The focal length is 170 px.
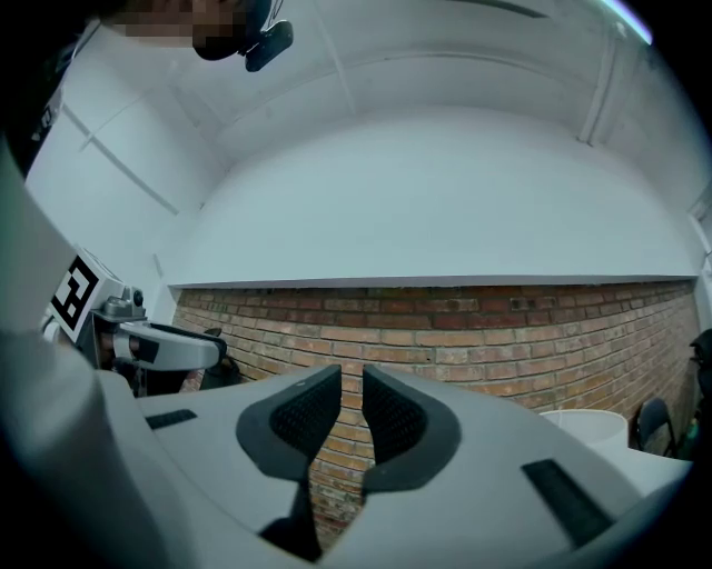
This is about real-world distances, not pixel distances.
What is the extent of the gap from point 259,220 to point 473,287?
109.4 cm

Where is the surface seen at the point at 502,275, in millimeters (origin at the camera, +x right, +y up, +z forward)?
(443, 26, 415)

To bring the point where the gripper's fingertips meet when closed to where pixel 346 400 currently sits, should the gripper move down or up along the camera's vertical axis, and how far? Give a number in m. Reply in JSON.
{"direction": "down", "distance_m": 0.362}

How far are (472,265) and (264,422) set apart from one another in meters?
0.57

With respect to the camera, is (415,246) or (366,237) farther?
(366,237)

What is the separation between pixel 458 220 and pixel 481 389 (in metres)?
0.58

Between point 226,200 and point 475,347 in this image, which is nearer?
point 475,347

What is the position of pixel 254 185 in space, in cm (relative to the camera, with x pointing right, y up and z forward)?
(-80.5, 78.9, 112.2)

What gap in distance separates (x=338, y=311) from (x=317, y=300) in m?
0.11

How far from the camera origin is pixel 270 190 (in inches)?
38.30

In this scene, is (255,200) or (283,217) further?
(255,200)

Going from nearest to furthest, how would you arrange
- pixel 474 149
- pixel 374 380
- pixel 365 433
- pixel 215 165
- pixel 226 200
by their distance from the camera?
pixel 374 380
pixel 365 433
pixel 474 149
pixel 226 200
pixel 215 165

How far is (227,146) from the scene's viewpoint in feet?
4.88

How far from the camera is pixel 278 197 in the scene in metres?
0.90

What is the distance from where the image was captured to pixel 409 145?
2.579 ft

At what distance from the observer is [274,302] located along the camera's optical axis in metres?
0.78

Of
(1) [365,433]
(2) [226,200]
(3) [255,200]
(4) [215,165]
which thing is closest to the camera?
(1) [365,433]

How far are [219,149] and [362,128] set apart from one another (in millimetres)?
1948

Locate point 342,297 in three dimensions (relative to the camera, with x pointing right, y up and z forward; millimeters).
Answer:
(-53, -56, 692)

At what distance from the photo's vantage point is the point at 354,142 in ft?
3.12

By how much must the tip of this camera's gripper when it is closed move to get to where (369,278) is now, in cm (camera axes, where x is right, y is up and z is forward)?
(5.4, 7.0, 43.1)

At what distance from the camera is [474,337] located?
1.623 ft

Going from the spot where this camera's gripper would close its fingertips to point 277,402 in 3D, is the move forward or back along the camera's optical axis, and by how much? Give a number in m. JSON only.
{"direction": "back", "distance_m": 0.049}

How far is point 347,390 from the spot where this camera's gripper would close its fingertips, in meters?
0.55

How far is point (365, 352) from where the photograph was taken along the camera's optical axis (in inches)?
22.86

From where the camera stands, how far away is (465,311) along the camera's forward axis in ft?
1.76

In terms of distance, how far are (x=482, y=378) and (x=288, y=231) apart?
3.142 ft
